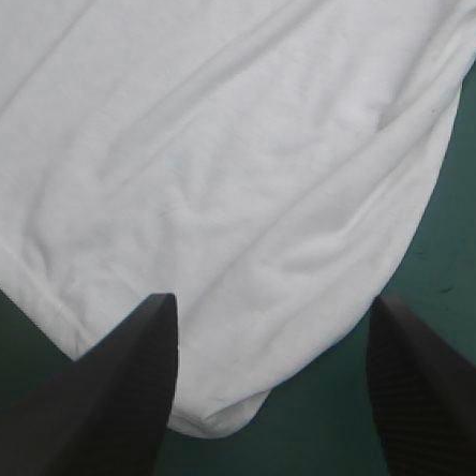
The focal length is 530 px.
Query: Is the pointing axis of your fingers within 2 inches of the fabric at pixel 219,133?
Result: yes
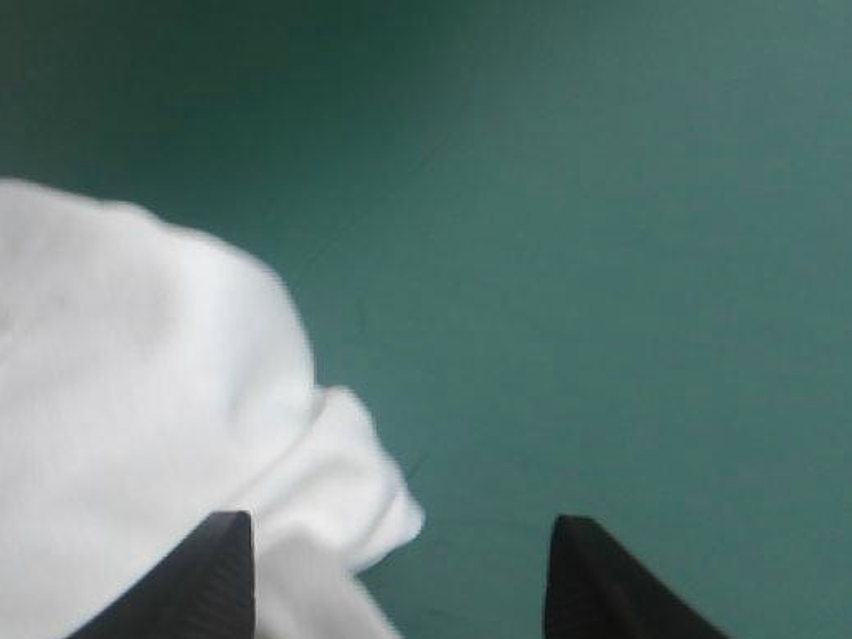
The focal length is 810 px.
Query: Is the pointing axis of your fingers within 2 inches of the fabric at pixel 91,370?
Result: no
